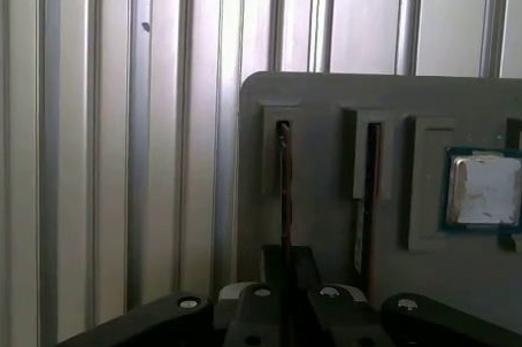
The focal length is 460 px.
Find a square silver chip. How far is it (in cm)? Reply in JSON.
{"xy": [485, 179], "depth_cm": 18.8}
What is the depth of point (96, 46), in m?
0.198
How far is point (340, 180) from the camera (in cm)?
19.7
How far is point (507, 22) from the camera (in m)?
0.202
